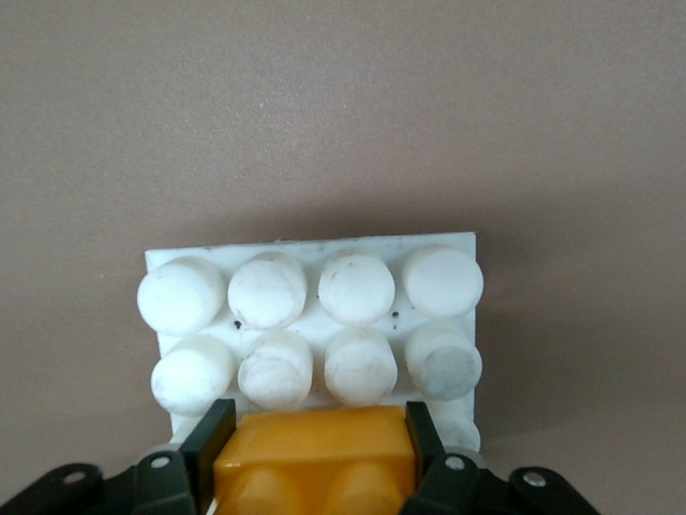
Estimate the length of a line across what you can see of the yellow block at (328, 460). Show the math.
Physical size: about 5.8 cm
Endpoints: (215, 460), (416, 460)
Size in the image = 416 - 215 = 201 px
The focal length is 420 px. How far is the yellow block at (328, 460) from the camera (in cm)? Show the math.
Distance from the camera = focal length * physical size / size in the image = 420 * 5.8 / 201 = 12.1 cm
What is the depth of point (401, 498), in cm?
11.2
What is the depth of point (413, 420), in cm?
14.0
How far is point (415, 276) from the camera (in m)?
0.148
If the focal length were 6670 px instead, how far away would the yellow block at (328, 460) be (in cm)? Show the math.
Distance from the camera = focal length * physical size / size in the image = 6670 * 5.8 / 201 = 192.5 cm
